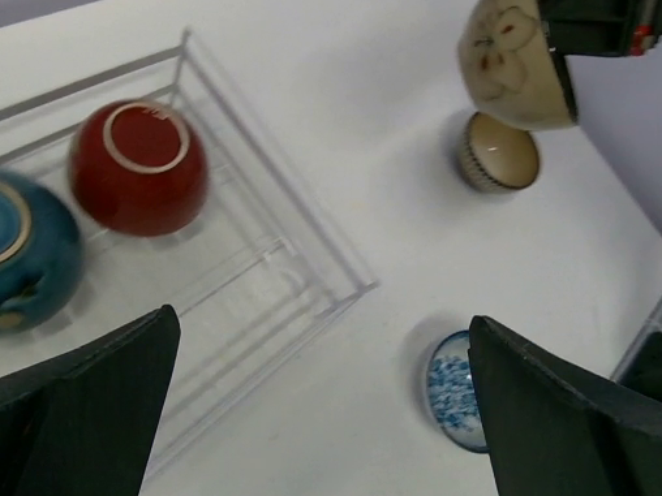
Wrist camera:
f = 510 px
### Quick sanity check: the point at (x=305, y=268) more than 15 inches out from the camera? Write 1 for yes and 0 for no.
1

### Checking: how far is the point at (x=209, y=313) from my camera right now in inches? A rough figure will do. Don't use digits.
Nineteen inches.

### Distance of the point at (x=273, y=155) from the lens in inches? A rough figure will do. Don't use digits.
Twenty-two inches.

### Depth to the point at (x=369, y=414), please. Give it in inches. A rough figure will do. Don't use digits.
Twenty inches.

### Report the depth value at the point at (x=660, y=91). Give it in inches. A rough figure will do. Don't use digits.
Twenty-eight inches.

